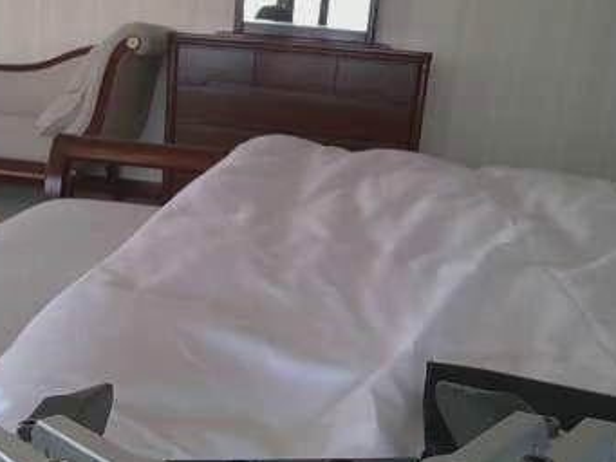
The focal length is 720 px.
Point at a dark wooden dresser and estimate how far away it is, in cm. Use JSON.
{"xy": [237, 89], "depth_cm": 318.3}
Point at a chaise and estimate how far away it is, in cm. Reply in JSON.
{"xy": [8, 109], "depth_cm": 366.1}
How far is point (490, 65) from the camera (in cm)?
347.2
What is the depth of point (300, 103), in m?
3.16
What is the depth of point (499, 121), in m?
3.53
